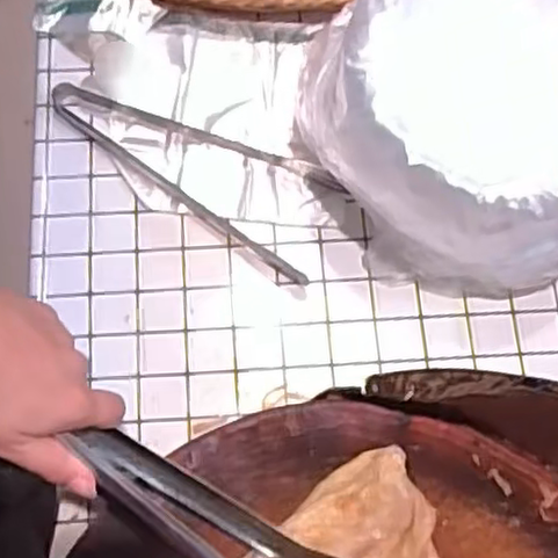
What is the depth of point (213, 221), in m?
0.67
